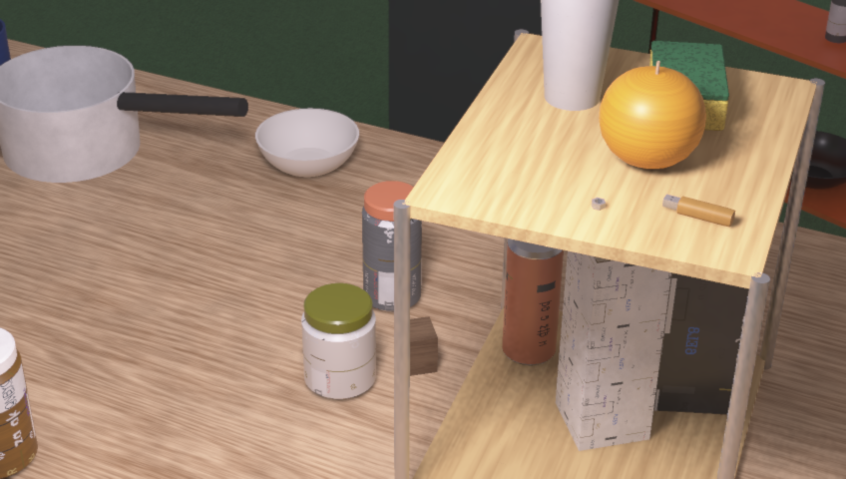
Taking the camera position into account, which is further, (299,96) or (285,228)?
(299,96)

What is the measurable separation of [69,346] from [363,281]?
0.303m

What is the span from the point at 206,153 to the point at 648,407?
70.3 centimetres

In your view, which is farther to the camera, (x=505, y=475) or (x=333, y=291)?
(x=333, y=291)

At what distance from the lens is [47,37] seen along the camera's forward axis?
398.8 centimetres

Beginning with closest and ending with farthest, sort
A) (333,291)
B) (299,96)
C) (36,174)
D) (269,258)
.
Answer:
1. (333,291)
2. (269,258)
3. (36,174)
4. (299,96)

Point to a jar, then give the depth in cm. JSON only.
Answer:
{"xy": [383, 244], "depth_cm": 143.1}

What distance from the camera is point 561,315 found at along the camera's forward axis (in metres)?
1.464

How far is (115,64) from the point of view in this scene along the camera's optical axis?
1762mm

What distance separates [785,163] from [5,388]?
0.676 metres

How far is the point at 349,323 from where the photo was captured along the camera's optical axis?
1.317m

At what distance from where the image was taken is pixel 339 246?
1.582m

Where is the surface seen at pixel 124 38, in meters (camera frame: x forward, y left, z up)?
(3.987, 0.832, 0.560)

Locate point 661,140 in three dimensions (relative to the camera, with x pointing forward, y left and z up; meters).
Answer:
(1.073, -0.179, 0.074)

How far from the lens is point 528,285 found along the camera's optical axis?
1339 millimetres

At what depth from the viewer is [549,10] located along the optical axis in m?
1.149

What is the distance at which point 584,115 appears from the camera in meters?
1.188

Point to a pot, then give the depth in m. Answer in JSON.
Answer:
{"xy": [86, 129], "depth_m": 1.655}

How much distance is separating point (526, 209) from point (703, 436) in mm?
367
